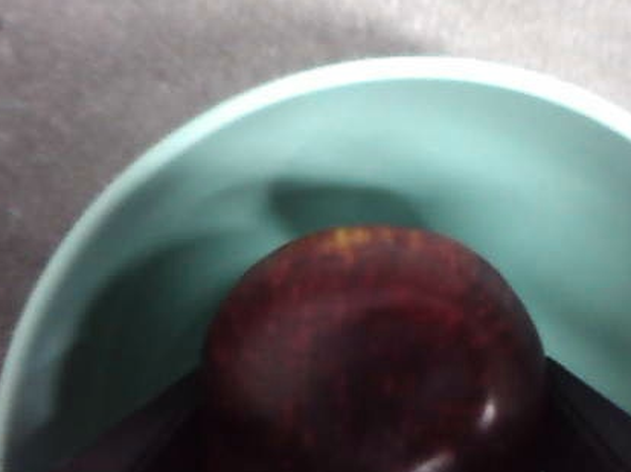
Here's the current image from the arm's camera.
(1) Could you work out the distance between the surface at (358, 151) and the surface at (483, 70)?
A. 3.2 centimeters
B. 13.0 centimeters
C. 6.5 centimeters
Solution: A
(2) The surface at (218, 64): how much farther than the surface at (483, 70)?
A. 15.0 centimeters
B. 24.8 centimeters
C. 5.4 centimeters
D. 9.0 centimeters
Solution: C
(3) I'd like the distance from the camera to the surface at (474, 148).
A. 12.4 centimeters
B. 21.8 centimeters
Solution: A
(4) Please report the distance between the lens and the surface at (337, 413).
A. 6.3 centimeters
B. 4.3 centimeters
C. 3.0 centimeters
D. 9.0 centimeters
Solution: D
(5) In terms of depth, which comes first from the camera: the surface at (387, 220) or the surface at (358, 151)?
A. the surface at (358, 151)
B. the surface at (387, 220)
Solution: A
